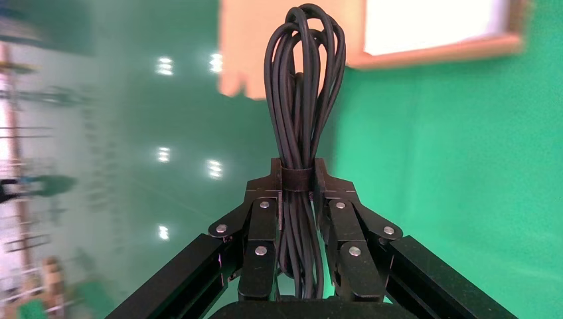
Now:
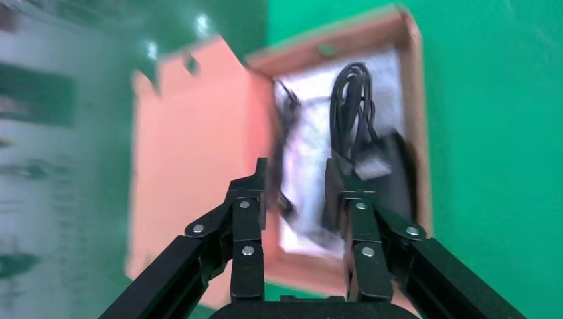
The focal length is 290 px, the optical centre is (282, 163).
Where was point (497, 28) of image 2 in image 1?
out of view
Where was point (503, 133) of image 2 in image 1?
out of view
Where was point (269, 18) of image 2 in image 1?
out of view
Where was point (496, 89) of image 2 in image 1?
out of view
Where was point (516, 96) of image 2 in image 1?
out of view
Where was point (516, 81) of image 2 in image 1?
out of view
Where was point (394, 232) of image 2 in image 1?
on the gripper
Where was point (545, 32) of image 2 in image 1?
out of view
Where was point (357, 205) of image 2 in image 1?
on the gripper
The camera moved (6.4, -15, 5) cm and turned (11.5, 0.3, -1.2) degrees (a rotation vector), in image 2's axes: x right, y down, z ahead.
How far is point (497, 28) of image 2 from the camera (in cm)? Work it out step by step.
In image 1: out of view, so can't triangulate
Estimated depth ≈ 23.3 cm
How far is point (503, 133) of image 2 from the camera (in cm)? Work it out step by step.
In image 1: out of view, so can't triangulate
Estimated depth ≈ 22.8 cm
